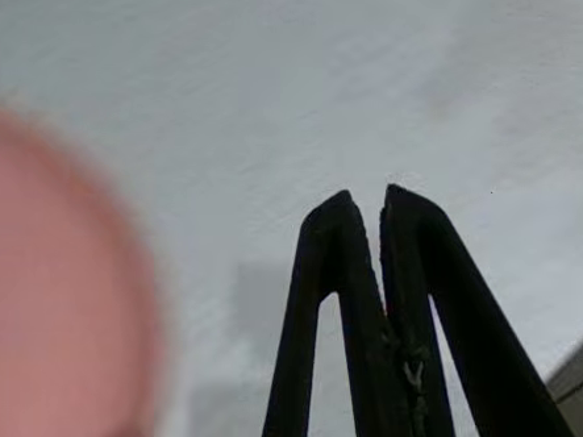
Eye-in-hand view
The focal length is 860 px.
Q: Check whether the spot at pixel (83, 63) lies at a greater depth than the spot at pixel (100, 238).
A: Yes
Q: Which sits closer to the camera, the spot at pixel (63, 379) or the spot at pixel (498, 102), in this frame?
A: The spot at pixel (63, 379)
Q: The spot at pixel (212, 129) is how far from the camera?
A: 36.0 cm
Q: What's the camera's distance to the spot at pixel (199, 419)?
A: 30.7 cm
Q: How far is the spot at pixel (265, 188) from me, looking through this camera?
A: 34.9 cm
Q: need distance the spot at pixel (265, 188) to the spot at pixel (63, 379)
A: 11.1 cm
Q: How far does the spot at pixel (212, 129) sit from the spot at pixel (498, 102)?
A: 12.8 cm
